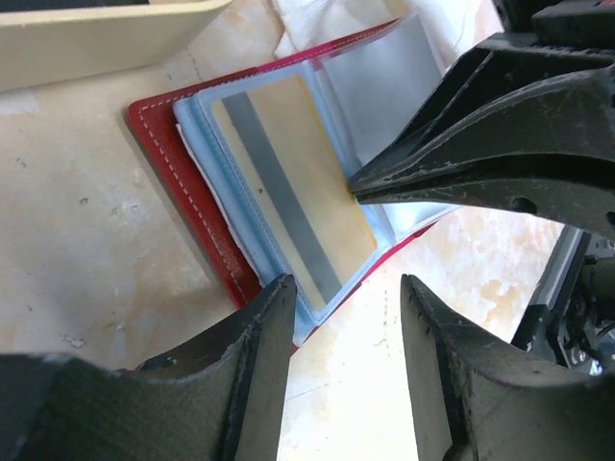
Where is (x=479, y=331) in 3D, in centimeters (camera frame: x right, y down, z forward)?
(3.9, 2.3, 9.0)

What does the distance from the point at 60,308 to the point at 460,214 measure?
0.217m

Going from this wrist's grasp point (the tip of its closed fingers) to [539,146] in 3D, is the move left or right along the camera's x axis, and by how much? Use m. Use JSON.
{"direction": "right", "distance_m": 0.051}

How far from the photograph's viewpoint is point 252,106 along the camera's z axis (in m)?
0.155

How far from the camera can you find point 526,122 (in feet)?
0.357

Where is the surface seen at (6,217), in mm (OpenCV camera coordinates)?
(-79, -3, 116)

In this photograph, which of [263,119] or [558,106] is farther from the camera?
[263,119]

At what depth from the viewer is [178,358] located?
0.078 m

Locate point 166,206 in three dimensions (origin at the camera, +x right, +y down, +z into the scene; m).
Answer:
(-0.046, -0.008, 0.143)

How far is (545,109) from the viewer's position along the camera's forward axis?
3.94 inches

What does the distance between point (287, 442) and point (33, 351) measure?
0.092 metres

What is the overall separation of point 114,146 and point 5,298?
52mm

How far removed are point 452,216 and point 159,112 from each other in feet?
0.589

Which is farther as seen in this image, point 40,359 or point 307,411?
point 307,411

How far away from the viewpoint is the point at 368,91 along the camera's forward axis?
199 millimetres

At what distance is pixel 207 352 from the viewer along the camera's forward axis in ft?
0.267

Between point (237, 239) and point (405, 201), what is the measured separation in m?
0.069

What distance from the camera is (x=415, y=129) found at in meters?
0.179

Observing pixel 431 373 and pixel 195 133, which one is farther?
pixel 195 133

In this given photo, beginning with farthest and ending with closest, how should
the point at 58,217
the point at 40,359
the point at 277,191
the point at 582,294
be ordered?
1. the point at 582,294
2. the point at 277,191
3. the point at 58,217
4. the point at 40,359

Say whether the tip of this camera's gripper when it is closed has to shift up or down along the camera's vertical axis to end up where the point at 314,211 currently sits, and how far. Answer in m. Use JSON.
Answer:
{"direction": "up", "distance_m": 0.027}

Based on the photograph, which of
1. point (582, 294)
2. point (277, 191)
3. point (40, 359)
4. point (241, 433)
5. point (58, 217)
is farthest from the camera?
point (582, 294)

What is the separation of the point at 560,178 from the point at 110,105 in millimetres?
138

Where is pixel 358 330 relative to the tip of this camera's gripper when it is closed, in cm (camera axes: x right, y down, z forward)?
(1.0, 2.7, 4.1)

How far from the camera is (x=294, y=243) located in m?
0.159

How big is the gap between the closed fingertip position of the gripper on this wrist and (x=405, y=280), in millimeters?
22

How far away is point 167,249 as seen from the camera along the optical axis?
14.1cm
